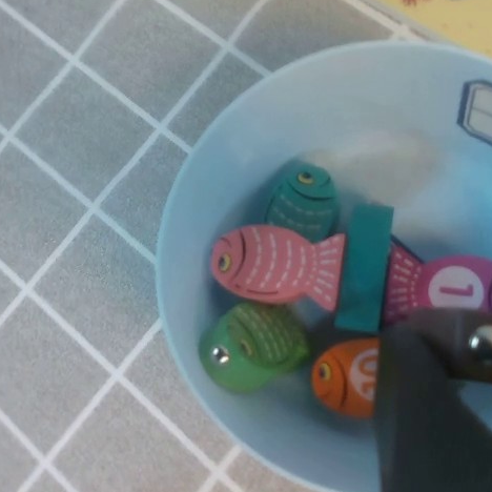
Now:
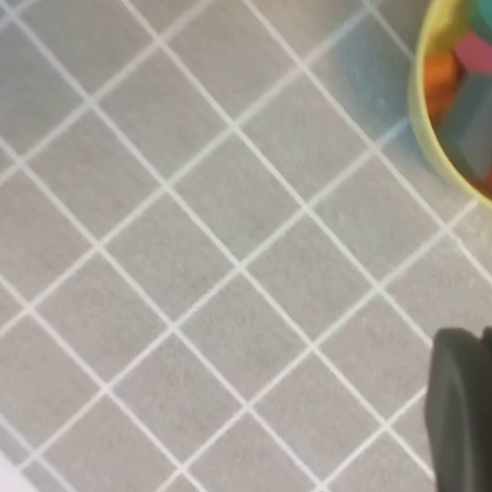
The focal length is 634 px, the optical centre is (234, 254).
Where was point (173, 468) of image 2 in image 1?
out of view
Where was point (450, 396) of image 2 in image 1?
on the gripper
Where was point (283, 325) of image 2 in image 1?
out of view
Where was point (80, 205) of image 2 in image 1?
out of view
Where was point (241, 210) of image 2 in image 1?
out of view
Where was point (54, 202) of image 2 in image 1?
out of view
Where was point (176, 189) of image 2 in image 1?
out of view
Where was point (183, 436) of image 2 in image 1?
out of view
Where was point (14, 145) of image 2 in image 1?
out of view
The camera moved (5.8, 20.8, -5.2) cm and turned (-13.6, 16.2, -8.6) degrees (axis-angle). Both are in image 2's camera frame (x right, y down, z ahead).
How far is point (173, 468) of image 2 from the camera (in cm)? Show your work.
Same point in image 1: out of view, so can't triangulate
Depth ~ 28.4 cm
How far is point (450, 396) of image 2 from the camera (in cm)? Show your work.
Same point in image 1: it moves with the camera, so can't triangulate
Depth ~ 10.5 cm
